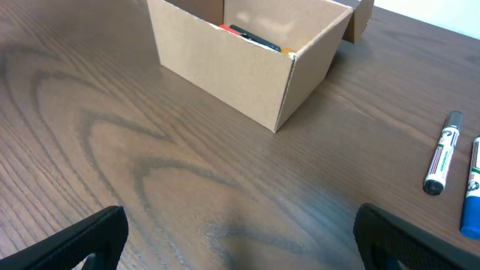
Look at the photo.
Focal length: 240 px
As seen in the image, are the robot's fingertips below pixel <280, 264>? No.
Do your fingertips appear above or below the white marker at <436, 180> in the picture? The fingertips appear below the white marker at <436, 180> in the picture.
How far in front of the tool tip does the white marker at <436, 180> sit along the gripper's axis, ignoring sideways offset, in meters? 0.125 m more.
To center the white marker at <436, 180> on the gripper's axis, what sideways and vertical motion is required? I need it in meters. The sideways and vertical offset from the gripper's axis to the white marker at <436, 180> is 0.193 m to the right and 0.068 m down.
